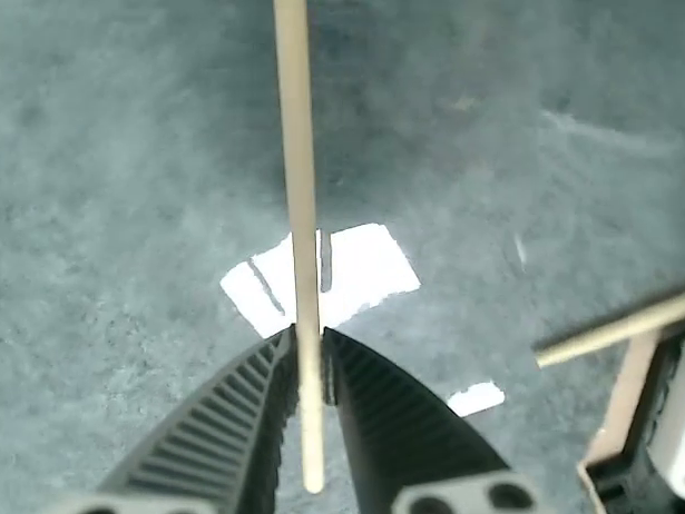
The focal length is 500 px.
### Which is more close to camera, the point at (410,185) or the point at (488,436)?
The point at (410,185).

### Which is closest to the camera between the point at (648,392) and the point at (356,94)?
The point at (356,94).

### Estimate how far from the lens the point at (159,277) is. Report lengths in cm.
16.3 cm.

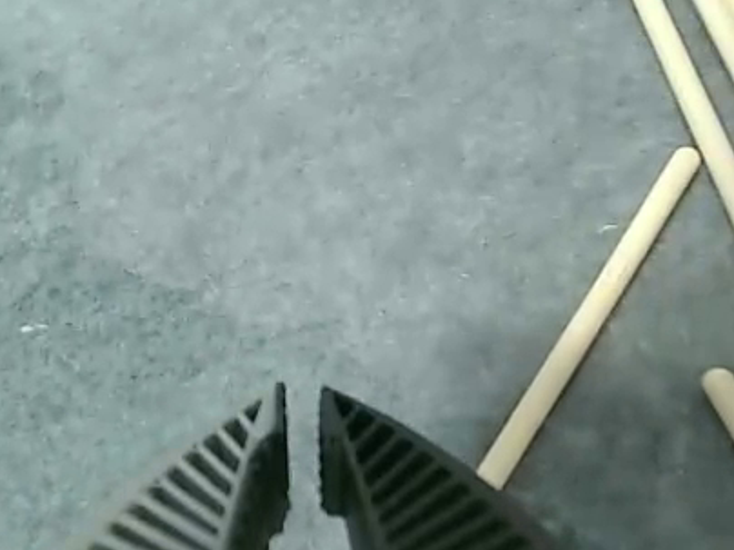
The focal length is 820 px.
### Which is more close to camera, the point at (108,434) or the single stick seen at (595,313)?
The single stick seen at (595,313).

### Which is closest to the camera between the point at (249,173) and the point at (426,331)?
The point at (426,331).

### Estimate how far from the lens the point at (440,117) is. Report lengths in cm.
20.2 cm.

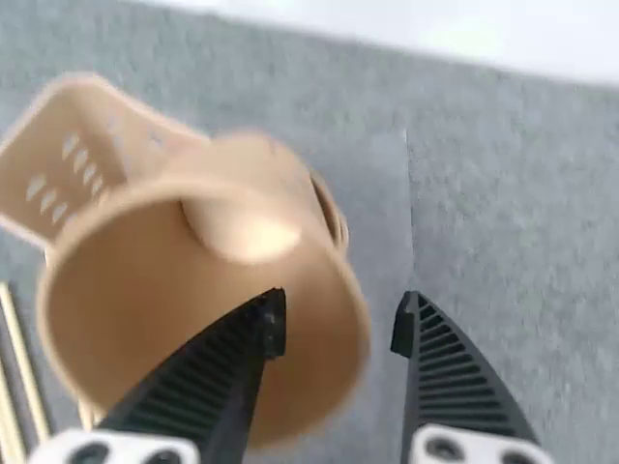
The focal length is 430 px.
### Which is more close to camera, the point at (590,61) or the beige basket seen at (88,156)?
The beige basket seen at (88,156).

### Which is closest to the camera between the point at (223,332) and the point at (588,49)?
The point at (223,332).

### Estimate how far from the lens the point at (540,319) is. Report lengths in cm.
40.0 cm.

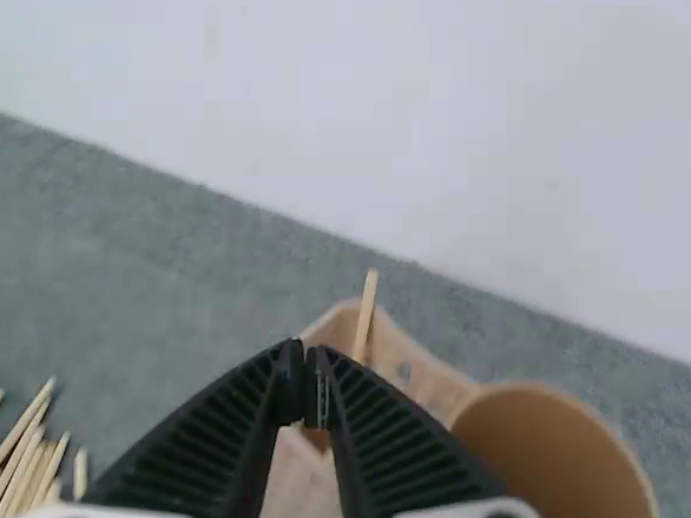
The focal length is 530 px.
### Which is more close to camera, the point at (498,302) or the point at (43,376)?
The point at (43,376).

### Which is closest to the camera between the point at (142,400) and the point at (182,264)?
The point at (142,400).

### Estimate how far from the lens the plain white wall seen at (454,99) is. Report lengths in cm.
40.0 cm.

